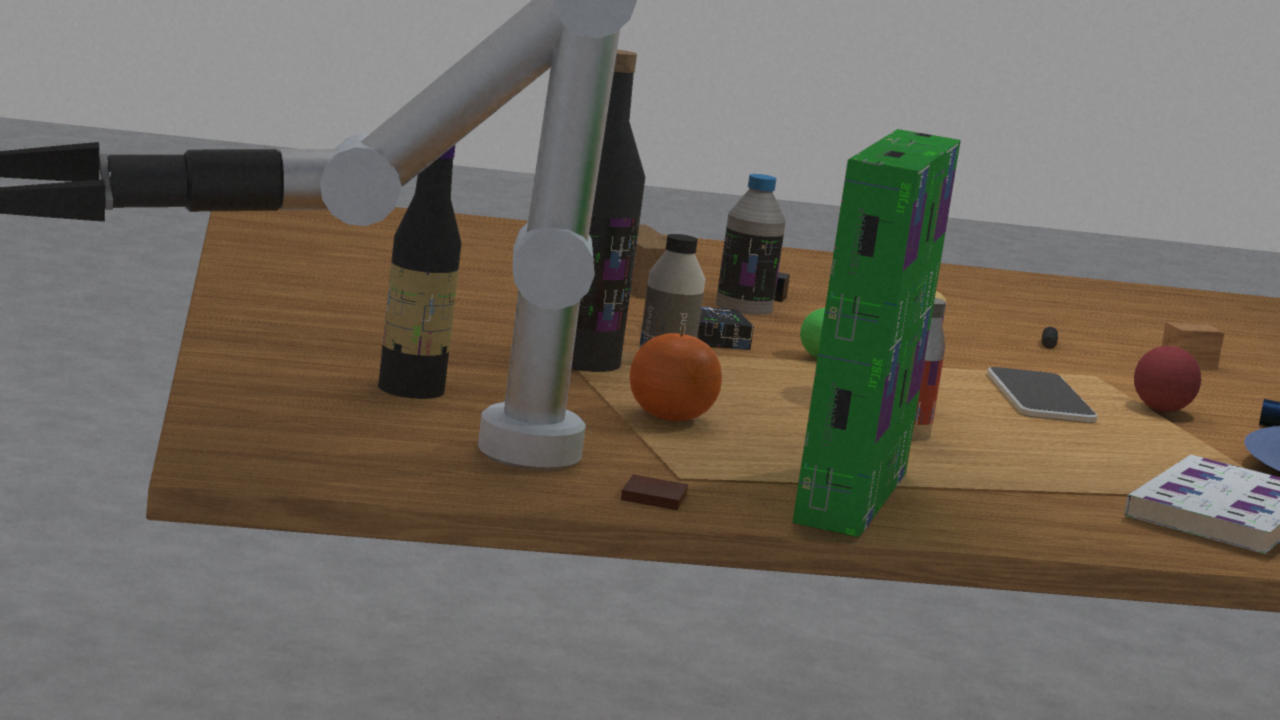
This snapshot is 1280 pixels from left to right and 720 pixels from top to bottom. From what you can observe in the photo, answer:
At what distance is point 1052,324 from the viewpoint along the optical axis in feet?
9.19

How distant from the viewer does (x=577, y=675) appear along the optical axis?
3227 millimetres

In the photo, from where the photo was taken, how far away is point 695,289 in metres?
2.35

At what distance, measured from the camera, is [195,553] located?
3488 millimetres

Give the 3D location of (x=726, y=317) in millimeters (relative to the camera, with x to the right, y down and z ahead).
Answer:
(89, -44, 2502)

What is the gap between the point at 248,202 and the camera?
200.3 cm

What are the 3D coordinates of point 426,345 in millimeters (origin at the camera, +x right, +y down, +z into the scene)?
(-188, -13, 2141)

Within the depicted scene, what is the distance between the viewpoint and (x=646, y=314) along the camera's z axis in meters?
2.37

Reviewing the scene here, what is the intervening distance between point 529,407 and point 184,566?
5.120ft

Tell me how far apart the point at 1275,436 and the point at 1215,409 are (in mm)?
154

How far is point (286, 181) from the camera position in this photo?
2.00 meters

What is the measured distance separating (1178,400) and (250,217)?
1073 millimetres

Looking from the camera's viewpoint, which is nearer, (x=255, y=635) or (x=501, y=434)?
(x=501, y=434)

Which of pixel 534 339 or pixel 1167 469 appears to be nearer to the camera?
pixel 534 339

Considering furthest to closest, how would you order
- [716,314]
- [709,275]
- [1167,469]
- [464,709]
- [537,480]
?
[464,709] → [709,275] → [716,314] → [1167,469] → [537,480]

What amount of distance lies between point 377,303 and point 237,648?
0.85m

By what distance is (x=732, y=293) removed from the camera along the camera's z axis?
104.17 inches
